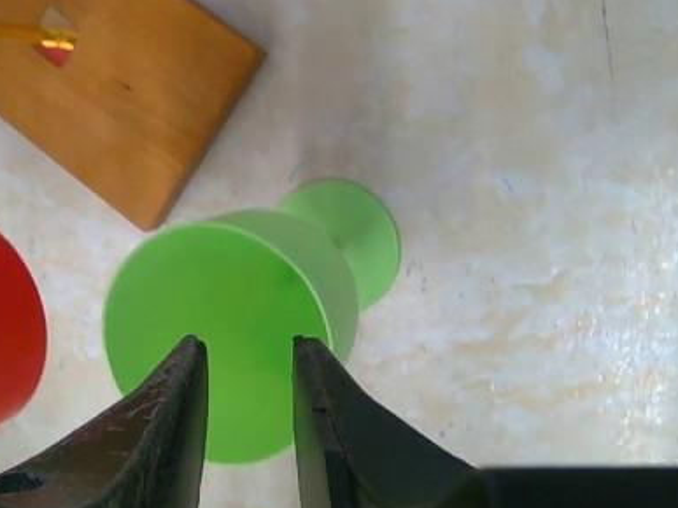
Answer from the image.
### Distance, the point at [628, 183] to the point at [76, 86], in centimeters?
Approx. 29.3 cm.

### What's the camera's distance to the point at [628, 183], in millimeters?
Approx. 342 mm.

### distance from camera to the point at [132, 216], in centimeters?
Approx. 38.4 cm.

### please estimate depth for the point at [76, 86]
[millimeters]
Approx. 373 mm.

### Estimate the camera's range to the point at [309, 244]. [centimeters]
Approx. 24.1 cm.

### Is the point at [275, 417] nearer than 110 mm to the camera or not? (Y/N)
N.

